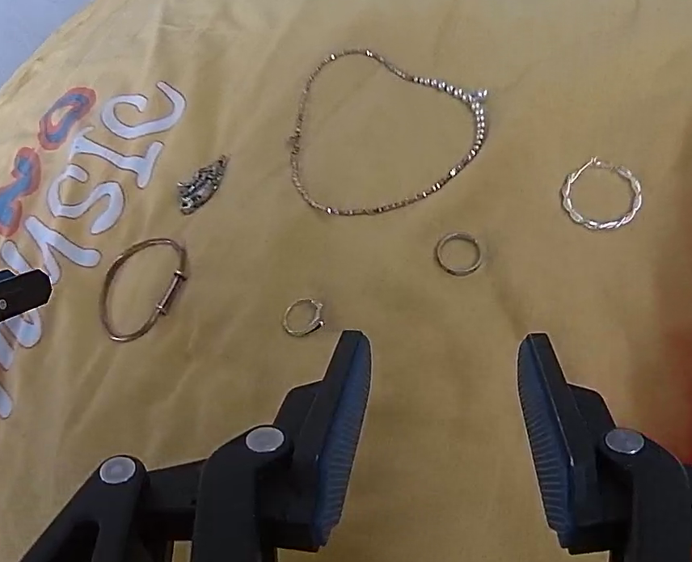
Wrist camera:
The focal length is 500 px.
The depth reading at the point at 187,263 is 28 centimeters.
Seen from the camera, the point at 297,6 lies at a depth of 39 centimeters.
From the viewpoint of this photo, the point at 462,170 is 24 centimeters away.
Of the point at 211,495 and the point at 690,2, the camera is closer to the point at 211,495.
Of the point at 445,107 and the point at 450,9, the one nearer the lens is the point at 445,107.
